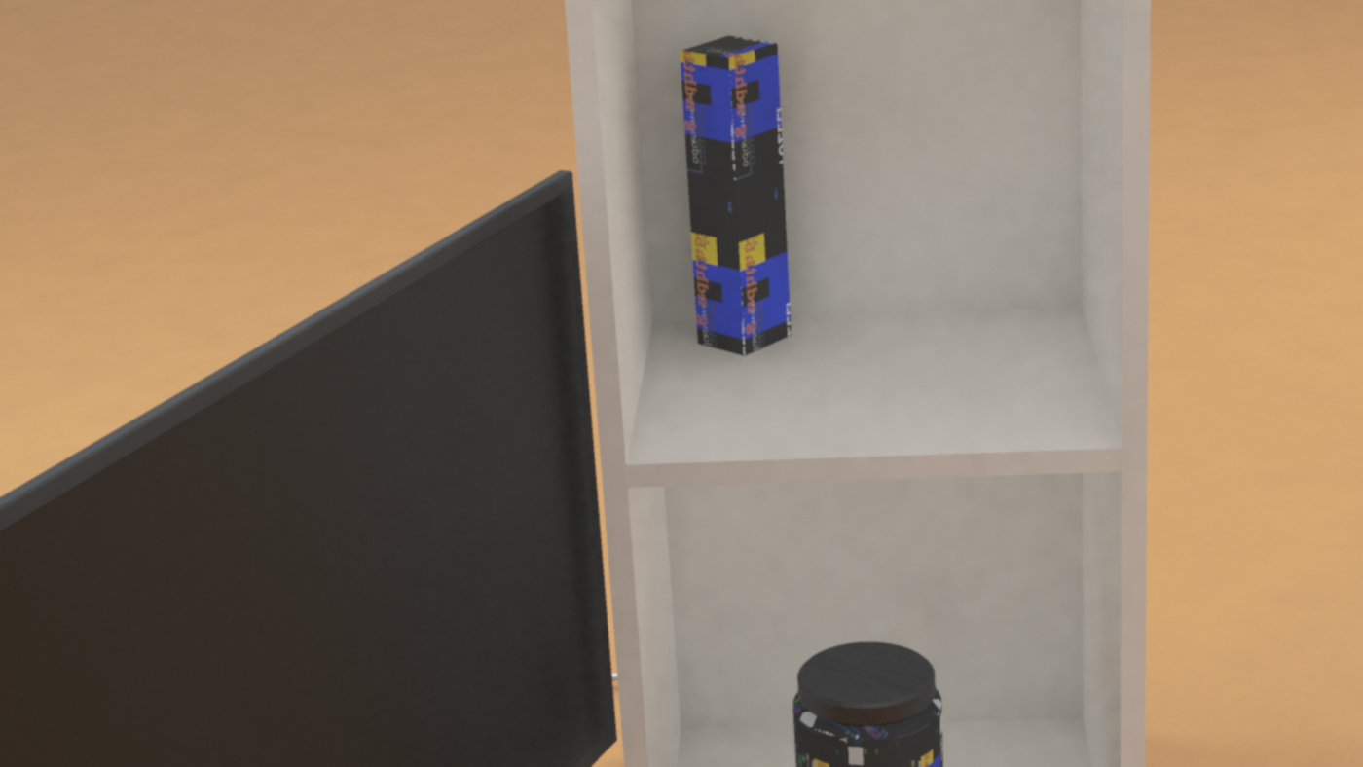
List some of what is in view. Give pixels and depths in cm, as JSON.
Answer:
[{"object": "box", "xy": [736, 193], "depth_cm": 148.0}]

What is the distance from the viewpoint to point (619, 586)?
1.401m

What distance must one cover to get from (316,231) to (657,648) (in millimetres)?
1395

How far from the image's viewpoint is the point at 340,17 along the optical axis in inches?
151.23

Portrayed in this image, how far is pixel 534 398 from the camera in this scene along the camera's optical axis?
4.355ft

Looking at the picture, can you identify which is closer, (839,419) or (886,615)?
(839,419)

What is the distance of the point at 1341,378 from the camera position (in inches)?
88.08

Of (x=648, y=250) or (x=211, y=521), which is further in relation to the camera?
(x=648, y=250)

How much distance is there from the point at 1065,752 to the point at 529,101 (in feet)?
6.020

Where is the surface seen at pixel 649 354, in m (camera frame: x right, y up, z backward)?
(-0.019, 0.017, -1.531)

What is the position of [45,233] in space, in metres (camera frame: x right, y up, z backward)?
(-0.727, 0.172, -2.885)

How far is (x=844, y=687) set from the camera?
145.9 cm

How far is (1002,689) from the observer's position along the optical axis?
1.666 meters

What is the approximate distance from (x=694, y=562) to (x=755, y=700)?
0.356 ft

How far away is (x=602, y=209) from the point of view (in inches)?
52.01

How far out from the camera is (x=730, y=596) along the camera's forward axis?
5.419 feet

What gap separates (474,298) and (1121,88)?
0.347 metres
